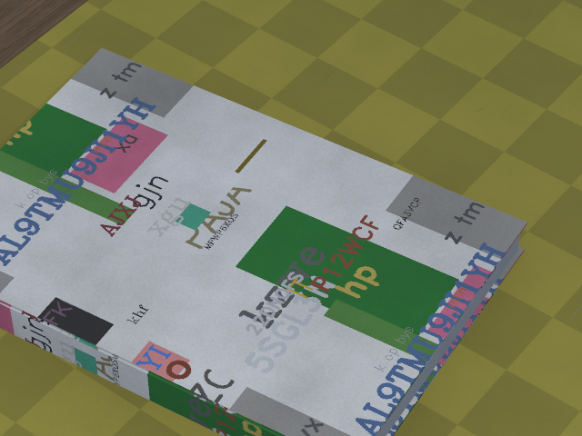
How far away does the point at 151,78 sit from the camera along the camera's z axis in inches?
33.57

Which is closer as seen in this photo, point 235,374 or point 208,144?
point 235,374

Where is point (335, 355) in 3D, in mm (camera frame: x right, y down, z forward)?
(17, 52, 745)

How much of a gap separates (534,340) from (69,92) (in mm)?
228

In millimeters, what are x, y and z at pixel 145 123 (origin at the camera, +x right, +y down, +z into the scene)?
(-61, -40, 833)

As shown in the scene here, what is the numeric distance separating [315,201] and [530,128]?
0.112 m

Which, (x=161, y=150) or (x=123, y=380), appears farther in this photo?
(x=161, y=150)

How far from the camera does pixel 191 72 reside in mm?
880

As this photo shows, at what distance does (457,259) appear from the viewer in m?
0.778

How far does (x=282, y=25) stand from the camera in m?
0.902

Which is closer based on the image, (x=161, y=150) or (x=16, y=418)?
(x=16, y=418)

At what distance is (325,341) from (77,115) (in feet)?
0.531

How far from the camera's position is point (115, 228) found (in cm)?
79.2

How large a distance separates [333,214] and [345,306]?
4.9cm

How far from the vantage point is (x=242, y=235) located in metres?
0.788

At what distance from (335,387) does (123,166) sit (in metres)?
0.145

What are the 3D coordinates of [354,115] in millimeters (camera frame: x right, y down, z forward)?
(27, -44, 860)

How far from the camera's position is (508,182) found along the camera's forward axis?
0.831m

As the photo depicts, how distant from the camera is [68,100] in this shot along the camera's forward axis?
33.21 inches

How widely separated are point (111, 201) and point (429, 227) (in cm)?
12.9

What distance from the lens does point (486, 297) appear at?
2.578ft
